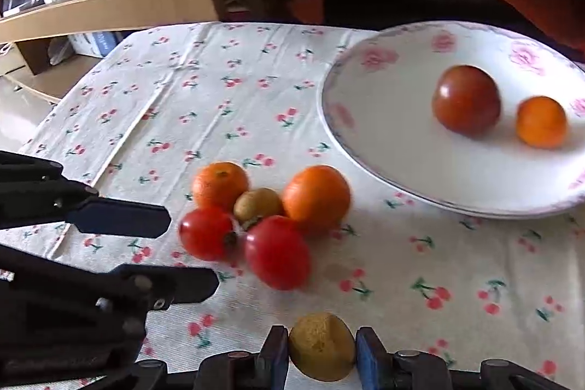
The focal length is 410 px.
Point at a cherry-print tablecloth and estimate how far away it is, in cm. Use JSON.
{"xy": [570, 290], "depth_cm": 17.0}
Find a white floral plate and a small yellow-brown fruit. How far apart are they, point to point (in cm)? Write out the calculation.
White floral plate: pixel (379, 115), depth: about 24.4 cm
Small yellow-brown fruit: pixel (321, 347), depth: about 13.5 cm
Difference across the image: about 11.9 cm
Depth difference = 24.4 - 13.5 = 10.9 cm
Distance = sqrt(difference across the image^2 + depth difference^2) = sqrt(11.9^2 + 10.9^2) = 16.1 cm
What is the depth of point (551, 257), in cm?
18.2
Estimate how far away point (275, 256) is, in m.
0.178
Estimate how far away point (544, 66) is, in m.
0.236
